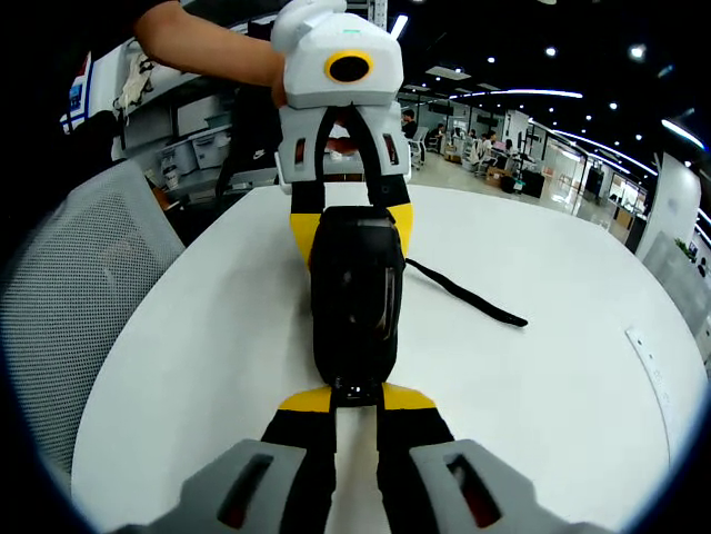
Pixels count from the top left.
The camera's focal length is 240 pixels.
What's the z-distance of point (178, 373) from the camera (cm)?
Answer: 12.1
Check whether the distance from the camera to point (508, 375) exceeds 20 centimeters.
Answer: no
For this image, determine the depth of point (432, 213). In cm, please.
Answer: 35.4
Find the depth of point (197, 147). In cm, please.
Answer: 98.0
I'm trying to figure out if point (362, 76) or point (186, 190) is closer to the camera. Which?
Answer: point (362, 76)
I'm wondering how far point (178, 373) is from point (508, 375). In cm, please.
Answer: 23.6
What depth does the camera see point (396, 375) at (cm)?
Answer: 13.8
